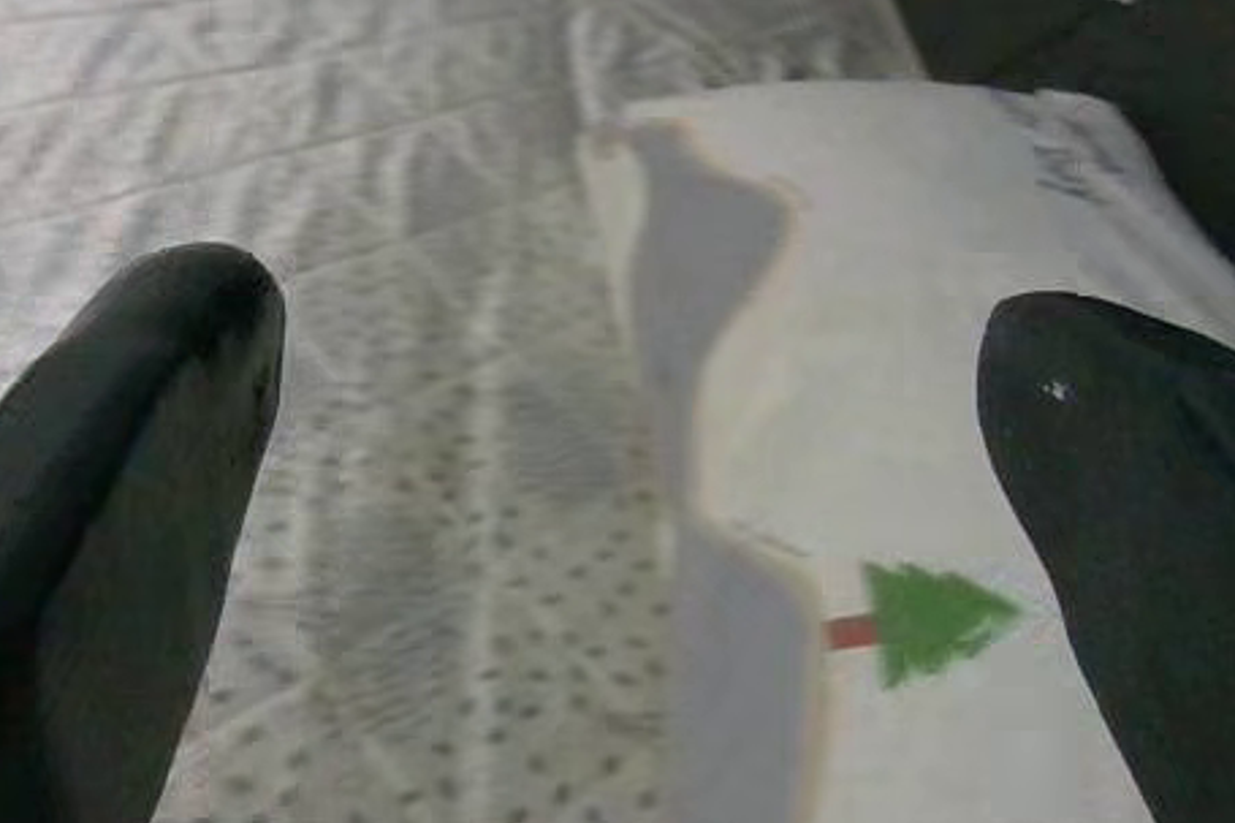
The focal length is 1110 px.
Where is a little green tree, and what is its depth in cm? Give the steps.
Position in the image: (932, 617)
Opposite edges: (887, 689), (949, 574)
Size in the image = √((949 - 887)² + (689 - 574)²) = 131 px
Physical size ≈ 4.2 cm
Distance = focal length × physical size / size in the image = 1110 × 4.2 / 131 = 35.6 cm
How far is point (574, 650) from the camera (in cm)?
46.7
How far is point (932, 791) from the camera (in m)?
0.316
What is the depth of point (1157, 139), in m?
0.653
